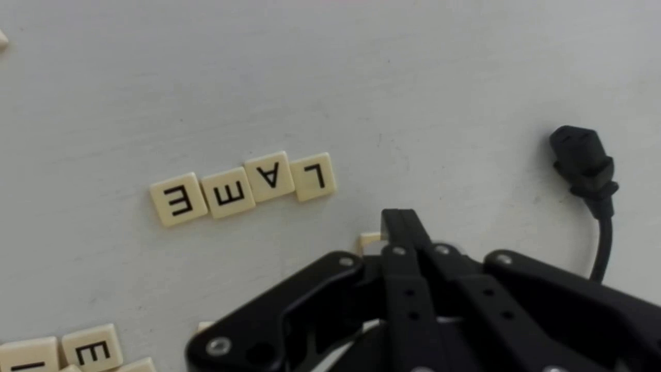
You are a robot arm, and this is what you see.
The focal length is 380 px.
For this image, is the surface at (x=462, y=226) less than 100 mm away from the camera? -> Nope
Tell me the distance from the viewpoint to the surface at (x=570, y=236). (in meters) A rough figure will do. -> 0.23
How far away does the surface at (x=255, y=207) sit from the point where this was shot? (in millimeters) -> 170
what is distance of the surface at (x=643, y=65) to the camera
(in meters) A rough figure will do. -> 0.23
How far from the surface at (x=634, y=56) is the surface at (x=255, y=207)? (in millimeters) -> 234
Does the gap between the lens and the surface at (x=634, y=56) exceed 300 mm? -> Nope
